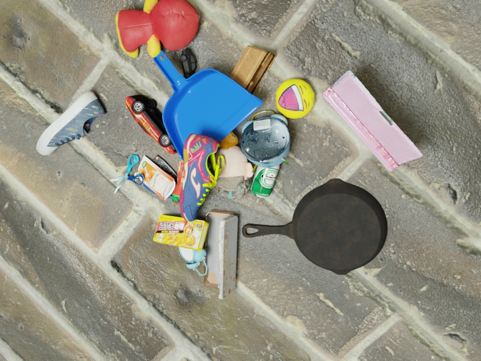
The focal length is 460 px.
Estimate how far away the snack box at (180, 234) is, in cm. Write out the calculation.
Edge pixels: (156, 227), (206, 236)
Physical span: about 13.4 cm
Apparent span = sqrt((206 - 156)^2 + (236 - 227)^2) = 51 px
Depth = focal length * physical span / apparent span = 460 * 13.4 / 51 = 120.9 cm
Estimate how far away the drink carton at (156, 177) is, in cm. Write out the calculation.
Edge pixels: (138, 165), (172, 192)
Physical span: about 11.6 cm
Apparent span = sqrt((172 - 138)^2 + (192 - 165)^2) = 43 px
Depth = focal length * physical span / apparent span = 460 * 11.6 / 43 = 124.1 cm
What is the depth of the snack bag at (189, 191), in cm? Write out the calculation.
Edge pixels: (189, 159), (189, 221)
Physical span: about 16.2 cm
Apparent span = 221 - 159 = 62 px
Depth = focal length * physical span / apparent span = 460 * 16.2 / 62 = 120.2 cm
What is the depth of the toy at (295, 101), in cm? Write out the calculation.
Edge pixels: (294, 78), (294, 118)
Physical span: about 9.6 cm
Apparent span = 118 - 78 = 40 px
Depth = focal length * physical span / apparent span = 460 * 9.6 / 40 = 110.4 cm
